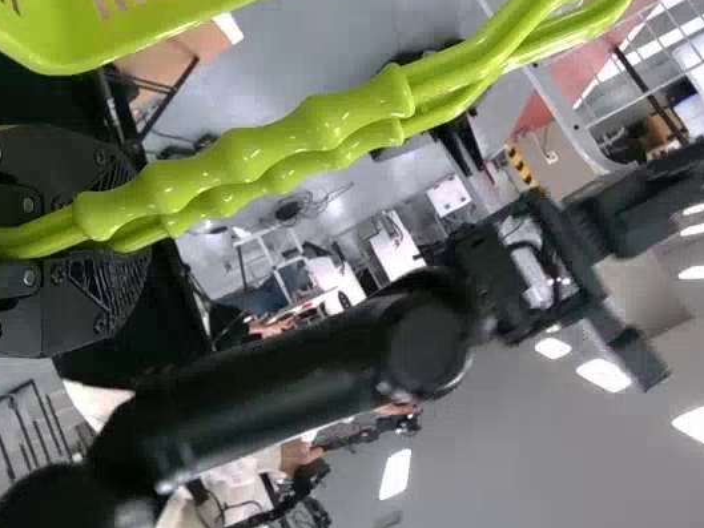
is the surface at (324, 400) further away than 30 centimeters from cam Yep
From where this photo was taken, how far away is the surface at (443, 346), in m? 0.374 meters from the camera.
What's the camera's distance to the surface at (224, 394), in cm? Approximately 36.6 centimeters.
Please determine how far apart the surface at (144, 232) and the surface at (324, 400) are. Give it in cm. Close to 23.0 centimeters.
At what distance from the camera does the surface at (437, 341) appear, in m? I'd say 0.373 meters.
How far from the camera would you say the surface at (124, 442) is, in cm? Estimated at 36.6 centimeters.
